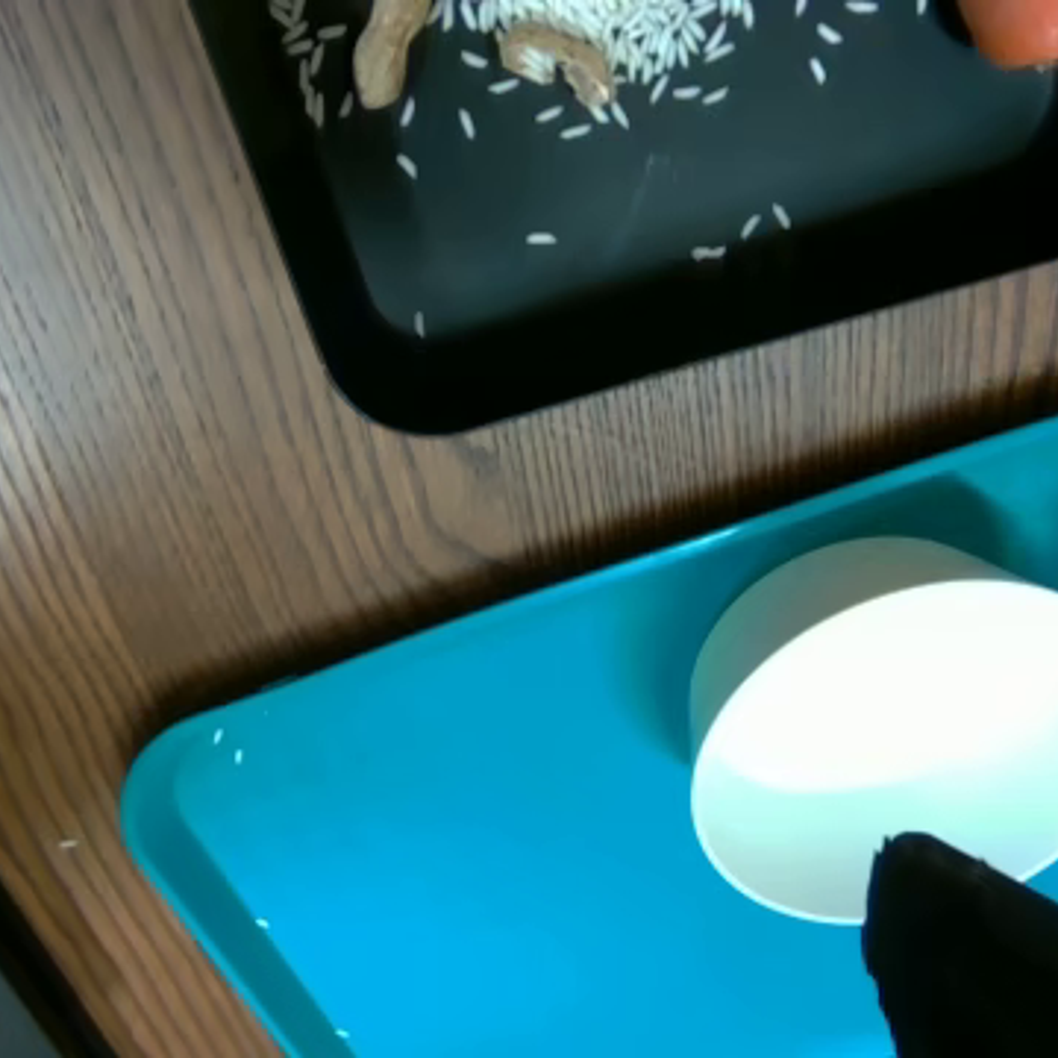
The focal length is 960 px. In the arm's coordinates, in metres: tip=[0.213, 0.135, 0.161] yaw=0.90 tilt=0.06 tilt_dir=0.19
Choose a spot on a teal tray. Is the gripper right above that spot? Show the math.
Teal tray: at (409, 836)
Going straight down, the gripper lands at: (388, 378)
Offset right in the image: about 0.007 m
Offset up in the image: about -0.174 m
Image right, in the arm's axes = (cos(yaw), sin(yaw)) = (cos(0.90), sin(0.90)) = (0.622, 0.783)
Image up, in the arm's axes = (-sin(yaw), cos(yaw)) = (-0.783, 0.622)
Move = offset right * image right + offset up * image up = 0.007 * (0.622, 0.783) + (-0.174) * (-0.783, 0.622) = (0.141, -0.103) m
Goal = tip + move = (0.213, 0.135) + (0.141, -0.103) = (0.354, 0.032) m
Length of the move = sqrt(0.141^2 + (-0.103)^2) = 0.175 m
Lined up (within 0.02 m)? 0.175 >= 0.02, so no
